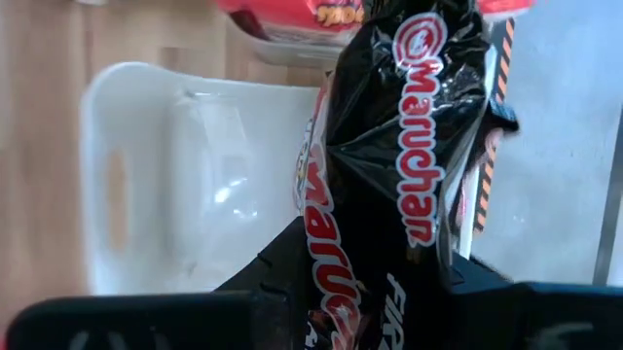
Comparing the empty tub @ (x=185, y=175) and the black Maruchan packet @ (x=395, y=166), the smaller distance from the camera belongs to the black Maruchan packet.
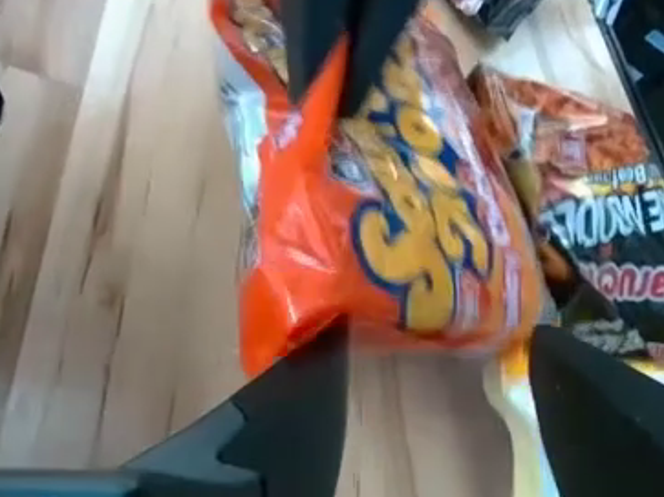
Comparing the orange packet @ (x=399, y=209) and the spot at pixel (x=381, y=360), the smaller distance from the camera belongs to the orange packet @ (x=399, y=209).
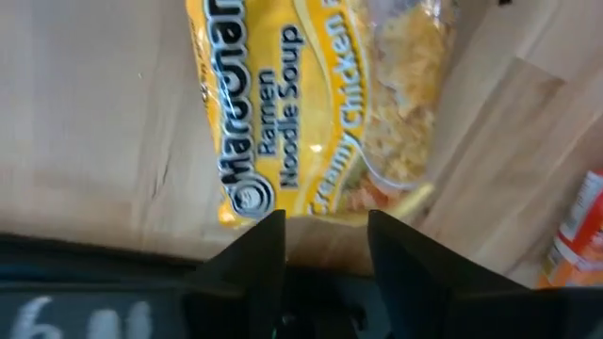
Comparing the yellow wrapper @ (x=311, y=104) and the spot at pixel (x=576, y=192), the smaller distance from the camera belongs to the yellow wrapper @ (x=311, y=104).
